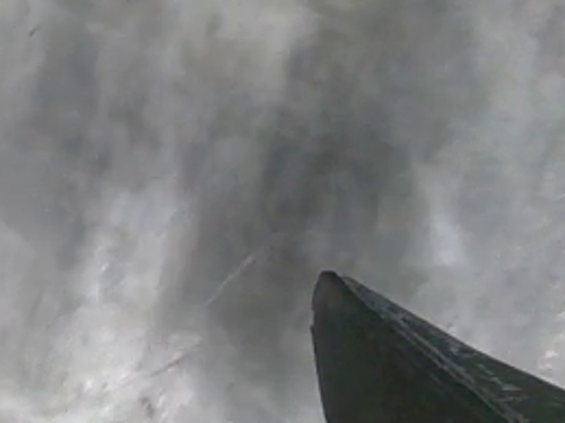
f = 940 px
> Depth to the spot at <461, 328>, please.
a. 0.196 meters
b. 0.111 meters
a. 0.196 meters
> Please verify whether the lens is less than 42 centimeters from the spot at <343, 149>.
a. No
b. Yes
b. Yes
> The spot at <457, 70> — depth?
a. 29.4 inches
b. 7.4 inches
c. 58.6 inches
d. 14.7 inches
b. 7.4 inches
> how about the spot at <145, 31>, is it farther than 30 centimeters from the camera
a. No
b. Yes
a. No
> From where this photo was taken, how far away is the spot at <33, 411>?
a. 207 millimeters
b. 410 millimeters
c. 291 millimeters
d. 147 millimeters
a. 207 millimeters
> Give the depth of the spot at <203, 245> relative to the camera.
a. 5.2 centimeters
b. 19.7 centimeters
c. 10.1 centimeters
b. 19.7 centimeters
